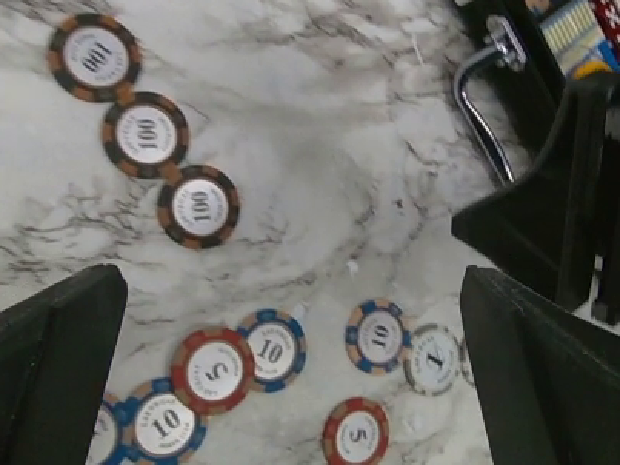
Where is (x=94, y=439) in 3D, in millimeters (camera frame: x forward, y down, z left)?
(258, 87, 91)

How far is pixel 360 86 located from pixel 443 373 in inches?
6.64

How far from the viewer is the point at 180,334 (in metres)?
0.280

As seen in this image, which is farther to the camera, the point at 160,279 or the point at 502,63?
the point at 502,63

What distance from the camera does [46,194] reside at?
0.255 metres

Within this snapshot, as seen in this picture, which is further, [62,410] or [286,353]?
[286,353]

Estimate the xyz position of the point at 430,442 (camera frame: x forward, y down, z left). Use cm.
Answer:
(34.3, 11.8, -6.8)

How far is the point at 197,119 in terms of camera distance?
28.8 cm

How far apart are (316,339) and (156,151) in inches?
4.85

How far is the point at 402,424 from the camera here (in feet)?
1.099

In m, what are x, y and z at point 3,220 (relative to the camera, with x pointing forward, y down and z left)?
(0.247, -0.005, 0.125)

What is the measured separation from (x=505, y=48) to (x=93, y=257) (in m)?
0.252

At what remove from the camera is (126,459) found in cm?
26.6

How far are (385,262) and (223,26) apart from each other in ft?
0.494

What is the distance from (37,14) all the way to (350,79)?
15.8 cm

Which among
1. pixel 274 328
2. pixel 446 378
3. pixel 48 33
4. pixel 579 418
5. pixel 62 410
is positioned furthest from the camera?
pixel 446 378

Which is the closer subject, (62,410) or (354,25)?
(62,410)

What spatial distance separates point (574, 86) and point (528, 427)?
5.51 inches

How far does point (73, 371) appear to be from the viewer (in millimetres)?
120

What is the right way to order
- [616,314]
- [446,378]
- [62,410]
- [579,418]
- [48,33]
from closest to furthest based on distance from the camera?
[579,418] < [62,410] < [616,314] < [48,33] < [446,378]

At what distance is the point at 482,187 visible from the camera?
1.217 feet

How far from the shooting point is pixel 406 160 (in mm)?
345

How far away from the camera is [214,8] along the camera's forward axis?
29.4cm
